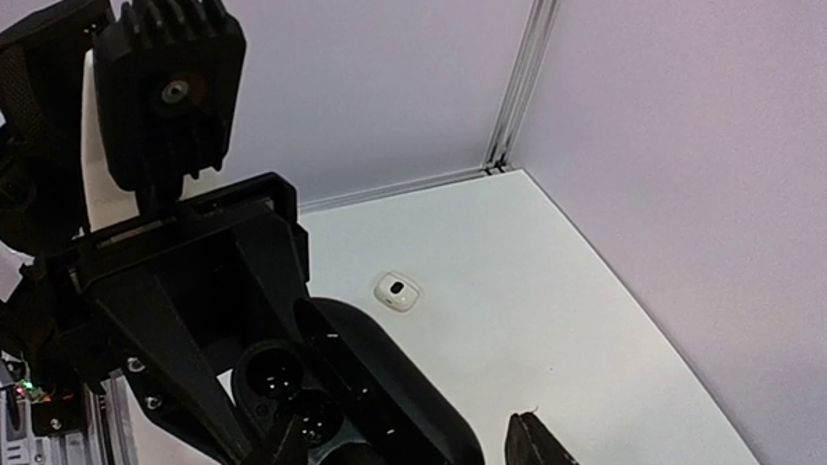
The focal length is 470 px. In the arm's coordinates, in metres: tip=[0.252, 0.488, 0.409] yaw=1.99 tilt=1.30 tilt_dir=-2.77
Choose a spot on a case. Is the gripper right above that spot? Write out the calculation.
Case: pixel (398, 411)
Going straight down, the gripper lands at: (405, 438)
Gap right in the picture ≈ -0.002 m
Gap up in the picture ≈ 0.003 m
Picture right, in the arm's axes = (cos(yaw), sin(yaw)) = (cos(1.99), sin(1.99)) = (-0.407, 0.913)
Picture up, in the arm's axes = (-sin(yaw), cos(yaw)) = (-0.913, -0.407)
Move = gap right × picture right + gap up × picture up = -0.002 × (-0.407, 0.913) + 0.003 × (-0.913, -0.407) = (-0.002, -0.003) m
Goal = tip + move = (0.252, 0.488) + (-0.002, -0.003) = (0.250, 0.485) m
Length of the move = √((-0.002)² + (-0.003)²) = 0.004 m
Lined up (within 0.02 m)? 0.004 < 0.02, so yes
